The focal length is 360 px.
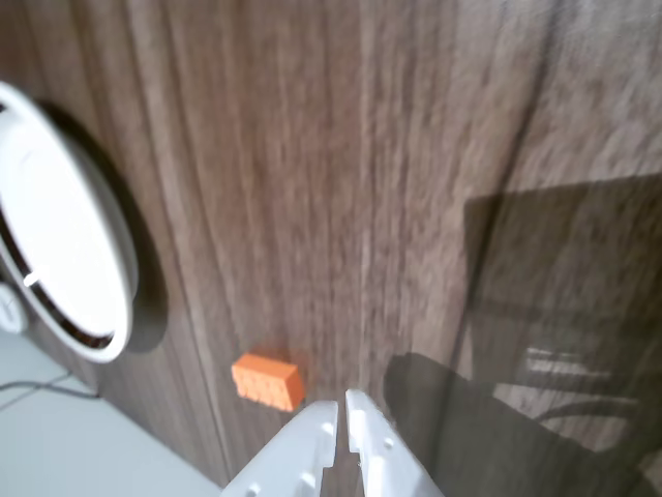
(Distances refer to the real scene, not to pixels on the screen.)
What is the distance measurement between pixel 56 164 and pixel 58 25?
77mm

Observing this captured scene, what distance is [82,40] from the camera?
166 mm

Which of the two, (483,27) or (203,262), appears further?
(203,262)

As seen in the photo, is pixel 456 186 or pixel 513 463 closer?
pixel 456 186

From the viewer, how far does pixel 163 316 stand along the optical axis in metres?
0.233

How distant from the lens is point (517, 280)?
9.7 cm

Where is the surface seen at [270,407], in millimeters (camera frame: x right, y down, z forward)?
(-18, 76, 202)

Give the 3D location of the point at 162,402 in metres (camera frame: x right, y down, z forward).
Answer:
(-0.117, 0.110, 0.303)

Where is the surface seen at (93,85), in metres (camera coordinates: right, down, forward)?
(-0.101, -0.090, 0.175)

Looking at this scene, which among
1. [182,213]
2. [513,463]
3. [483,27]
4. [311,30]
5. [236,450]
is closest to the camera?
[483,27]

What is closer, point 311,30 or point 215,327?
point 311,30

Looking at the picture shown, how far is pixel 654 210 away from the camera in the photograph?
0.245 ft

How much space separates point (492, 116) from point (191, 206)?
12.8 centimetres

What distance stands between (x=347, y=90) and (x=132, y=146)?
120 mm

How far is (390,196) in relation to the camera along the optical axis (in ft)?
0.355

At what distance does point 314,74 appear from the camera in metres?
0.107

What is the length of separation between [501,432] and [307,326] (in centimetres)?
7.9

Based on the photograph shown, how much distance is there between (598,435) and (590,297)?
0.044 meters

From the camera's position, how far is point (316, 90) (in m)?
0.109

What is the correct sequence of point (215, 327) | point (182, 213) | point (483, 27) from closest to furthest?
point (483, 27), point (182, 213), point (215, 327)

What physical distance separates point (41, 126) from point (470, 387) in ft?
0.714

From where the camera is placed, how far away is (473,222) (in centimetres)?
9.8

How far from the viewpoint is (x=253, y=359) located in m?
0.185
